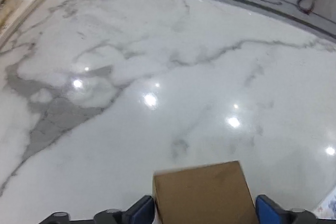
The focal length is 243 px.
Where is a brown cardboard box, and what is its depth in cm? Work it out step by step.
Pixel: (203, 202)
Opposite edges: (160, 222), (252, 199)
Apparent size = sqrt((252 - 160)^2 + (222 - 199)^2) = 95 px
True size ≈ 5.3 cm
Depth = focal length * true size / apparent size = 243 * 5.3 / 95 = 13.6 cm
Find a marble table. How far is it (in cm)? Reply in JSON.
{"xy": [203, 72], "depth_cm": 25.4}
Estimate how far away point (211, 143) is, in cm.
21.3
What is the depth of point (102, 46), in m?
0.250
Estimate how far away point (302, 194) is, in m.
0.205
